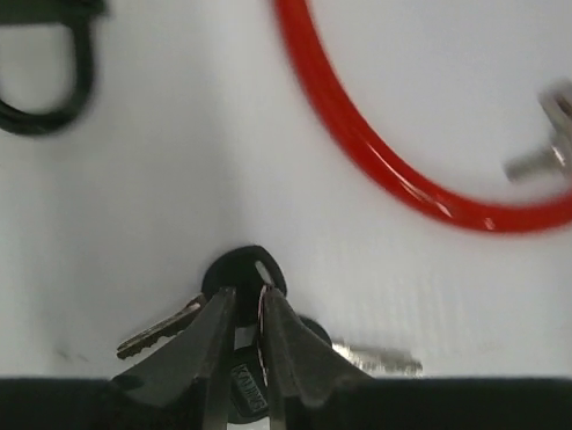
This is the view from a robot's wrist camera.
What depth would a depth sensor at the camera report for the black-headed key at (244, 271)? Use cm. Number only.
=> 15.2
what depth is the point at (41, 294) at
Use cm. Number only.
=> 14.5
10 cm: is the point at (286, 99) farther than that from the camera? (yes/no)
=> Yes.
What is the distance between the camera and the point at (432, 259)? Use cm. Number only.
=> 17.5
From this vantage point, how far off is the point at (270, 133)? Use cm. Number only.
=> 16.7
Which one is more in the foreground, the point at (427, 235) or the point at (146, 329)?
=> point at (146, 329)
